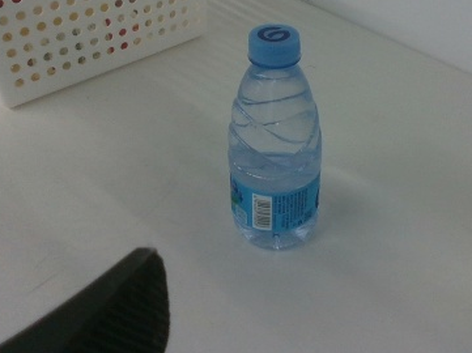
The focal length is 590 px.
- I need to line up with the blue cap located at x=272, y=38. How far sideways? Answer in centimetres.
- Probably 3.1 centimetres left.
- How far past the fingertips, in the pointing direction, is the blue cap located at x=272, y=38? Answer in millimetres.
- 243 millimetres ahead.
